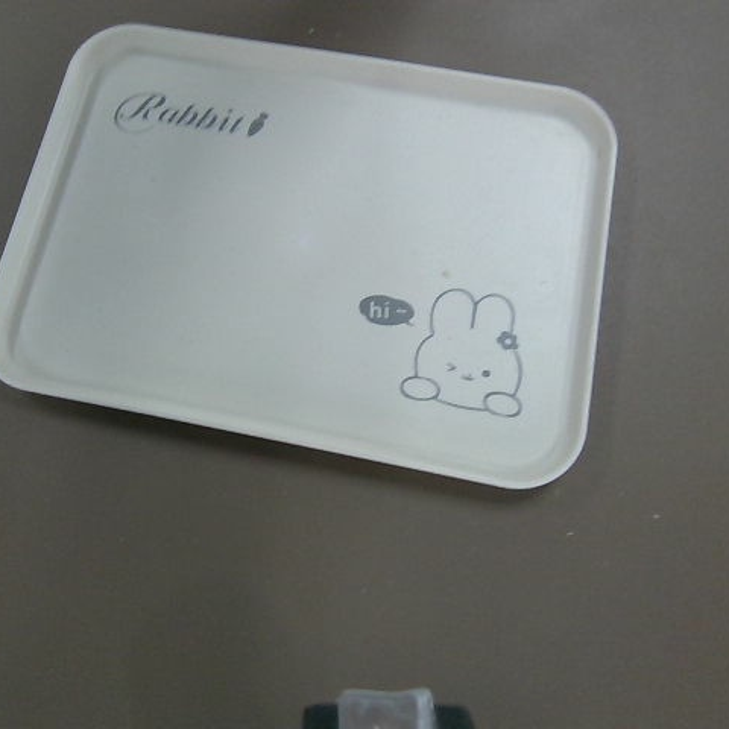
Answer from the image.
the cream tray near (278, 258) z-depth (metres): 0.376
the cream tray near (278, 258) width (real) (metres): 0.314
